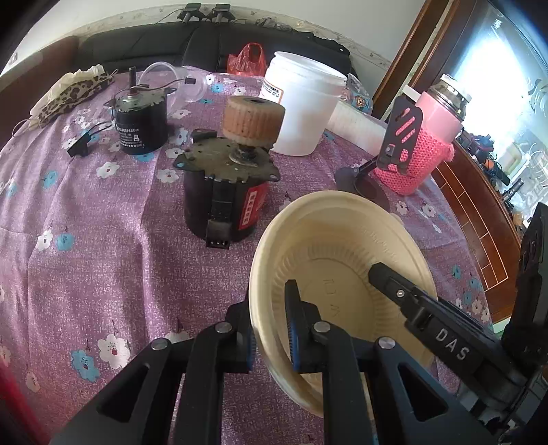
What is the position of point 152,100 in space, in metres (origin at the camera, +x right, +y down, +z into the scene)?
(-0.112, -0.122, 0.145)

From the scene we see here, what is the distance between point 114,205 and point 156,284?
0.268 ft

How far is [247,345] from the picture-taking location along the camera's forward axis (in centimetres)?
7.1

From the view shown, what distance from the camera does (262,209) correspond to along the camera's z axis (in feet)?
0.560

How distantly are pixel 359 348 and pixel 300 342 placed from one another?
0.023 m

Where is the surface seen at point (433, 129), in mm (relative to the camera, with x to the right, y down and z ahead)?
(189, -119, 171)

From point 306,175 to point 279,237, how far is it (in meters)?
0.126

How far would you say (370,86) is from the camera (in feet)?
3.992

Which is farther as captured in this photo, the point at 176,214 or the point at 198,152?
the point at 176,214

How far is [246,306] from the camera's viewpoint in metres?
0.091

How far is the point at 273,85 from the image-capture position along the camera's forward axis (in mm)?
169

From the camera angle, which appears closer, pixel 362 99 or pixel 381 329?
pixel 381 329

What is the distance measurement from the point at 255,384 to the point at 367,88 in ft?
5.929

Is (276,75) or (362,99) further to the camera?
(362,99)

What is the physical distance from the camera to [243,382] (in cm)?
10.0

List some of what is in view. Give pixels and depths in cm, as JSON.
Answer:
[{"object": "cream bowl", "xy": [343, 246], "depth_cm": 15.7}, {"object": "phone stand", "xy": [397, 137], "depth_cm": 17.2}, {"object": "black motor", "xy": [223, 199], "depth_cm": 11.5}]

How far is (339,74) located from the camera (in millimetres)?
177

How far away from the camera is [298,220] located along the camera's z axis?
0.408 feet
